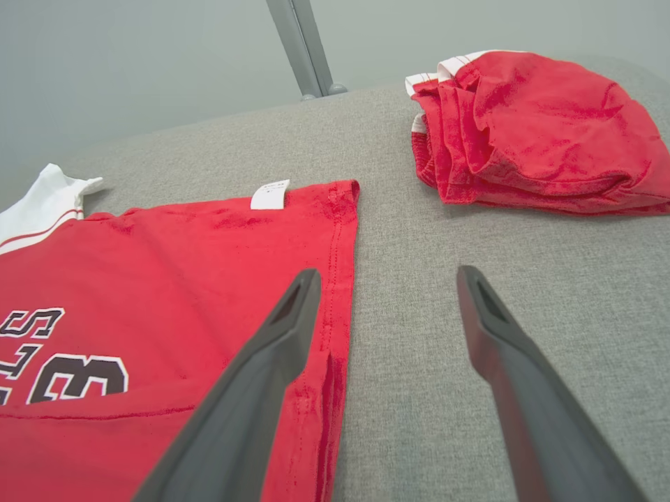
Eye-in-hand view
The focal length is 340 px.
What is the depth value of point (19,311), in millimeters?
285
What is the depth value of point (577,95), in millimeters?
225
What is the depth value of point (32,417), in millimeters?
222
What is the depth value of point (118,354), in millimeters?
233
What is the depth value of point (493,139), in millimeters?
187
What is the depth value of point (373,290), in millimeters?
209
